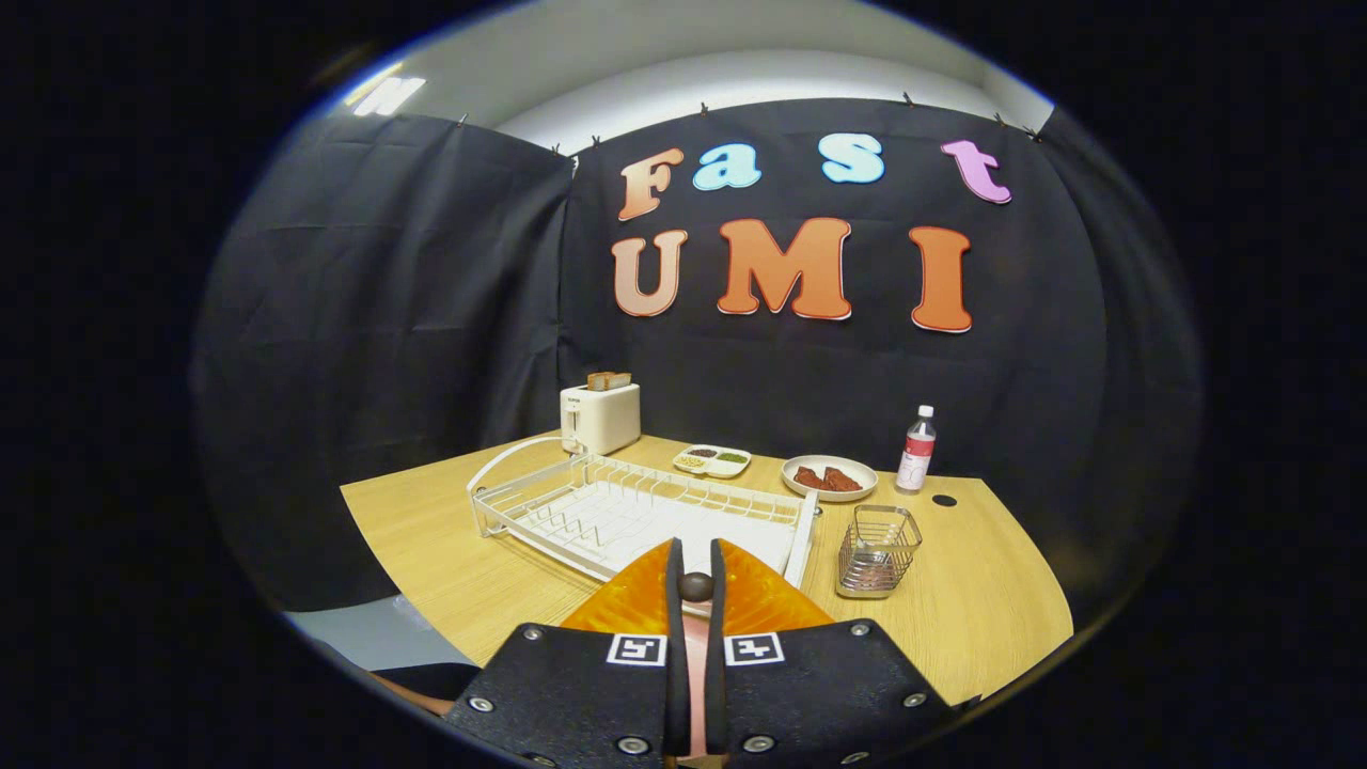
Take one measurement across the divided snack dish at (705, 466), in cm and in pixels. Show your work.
True size: about 15.8 cm
Edge pixels: (674, 455), (746, 465)
Size in pixels = sqrt((746 - 674)^2 + (465 - 455)^2) = 73 px
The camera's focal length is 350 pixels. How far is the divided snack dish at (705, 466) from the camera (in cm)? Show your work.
Distance from the camera = focal length * true size / size in pixels = 350 * 15.8 / 73 = 75.8 cm
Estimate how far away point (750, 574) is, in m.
0.11
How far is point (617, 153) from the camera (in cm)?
102.8
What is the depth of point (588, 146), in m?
1.09
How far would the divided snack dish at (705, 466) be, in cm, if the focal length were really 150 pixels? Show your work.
Distance from the camera = focal length * true size / size in pixels = 150 * 15.8 / 73 = 32.5 cm
